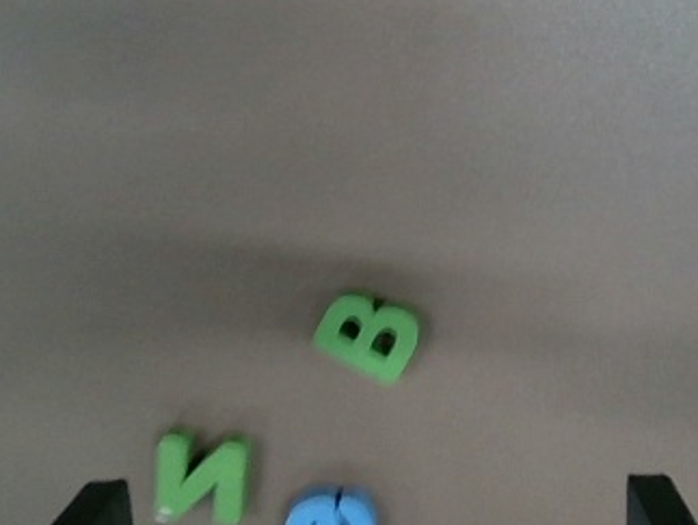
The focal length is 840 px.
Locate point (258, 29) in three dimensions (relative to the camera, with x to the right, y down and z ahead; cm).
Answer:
(-2.8, -7.3, 25.9)

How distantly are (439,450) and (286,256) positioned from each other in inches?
3.43

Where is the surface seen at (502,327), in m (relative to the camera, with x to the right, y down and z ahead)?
(0.052, 0.022, 0.281)

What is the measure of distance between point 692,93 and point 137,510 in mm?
240

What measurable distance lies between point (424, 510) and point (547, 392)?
0.06 metres

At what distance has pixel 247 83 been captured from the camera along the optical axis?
10.43 inches

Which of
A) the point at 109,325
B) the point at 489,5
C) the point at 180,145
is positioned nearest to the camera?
the point at 489,5

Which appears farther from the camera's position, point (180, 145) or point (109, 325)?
point (109, 325)

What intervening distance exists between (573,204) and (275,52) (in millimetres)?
107

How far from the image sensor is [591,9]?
246mm

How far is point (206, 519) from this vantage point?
0.32 meters

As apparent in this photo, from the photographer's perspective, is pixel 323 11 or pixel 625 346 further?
pixel 625 346

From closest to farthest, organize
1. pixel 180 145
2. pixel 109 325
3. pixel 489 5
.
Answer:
pixel 489 5 → pixel 180 145 → pixel 109 325

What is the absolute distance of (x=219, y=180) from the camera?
0.28 meters

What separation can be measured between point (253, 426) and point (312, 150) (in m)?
0.10

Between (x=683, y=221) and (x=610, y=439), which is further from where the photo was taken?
(x=610, y=439)

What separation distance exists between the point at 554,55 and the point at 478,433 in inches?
5.19

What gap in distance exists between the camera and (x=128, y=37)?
265mm

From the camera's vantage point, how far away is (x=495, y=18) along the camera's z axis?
0.25 metres

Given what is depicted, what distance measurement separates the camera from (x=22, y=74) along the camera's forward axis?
272 millimetres

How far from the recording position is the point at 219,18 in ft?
0.85

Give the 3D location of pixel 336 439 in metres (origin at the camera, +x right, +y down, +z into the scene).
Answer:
(-0.004, 0.061, 0.300)

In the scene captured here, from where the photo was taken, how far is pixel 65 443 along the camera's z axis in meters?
0.31
